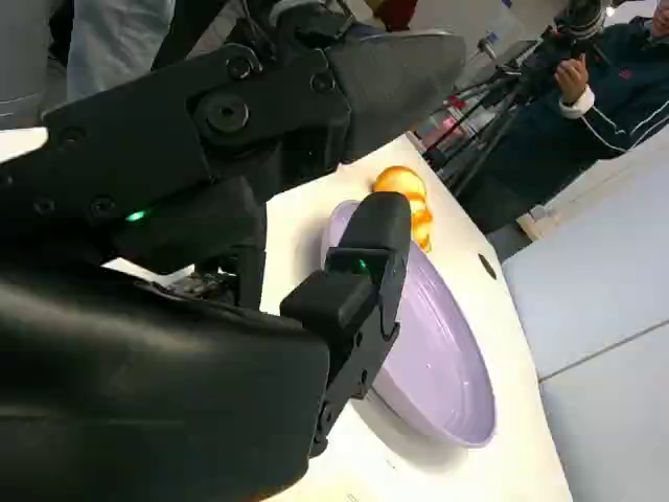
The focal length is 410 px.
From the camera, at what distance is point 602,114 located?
1056mm

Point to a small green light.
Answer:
[137,217]

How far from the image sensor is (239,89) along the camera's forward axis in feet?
0.22

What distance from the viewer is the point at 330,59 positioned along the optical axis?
7.2cm

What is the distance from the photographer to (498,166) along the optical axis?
122.5 cm

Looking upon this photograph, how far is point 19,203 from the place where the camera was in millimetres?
58

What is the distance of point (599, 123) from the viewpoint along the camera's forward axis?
1059 mm
